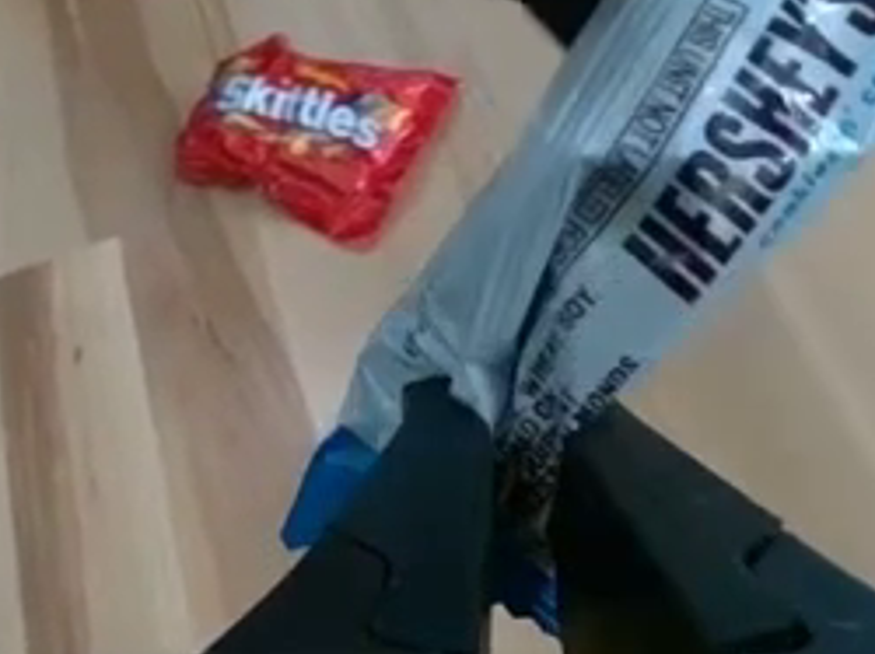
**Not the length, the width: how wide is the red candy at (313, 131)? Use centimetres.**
Approximately 5.1 centimetres

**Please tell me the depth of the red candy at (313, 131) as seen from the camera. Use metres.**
Approximately 0.365 metres

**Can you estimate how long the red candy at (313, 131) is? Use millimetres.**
Approximately 74 millimetres

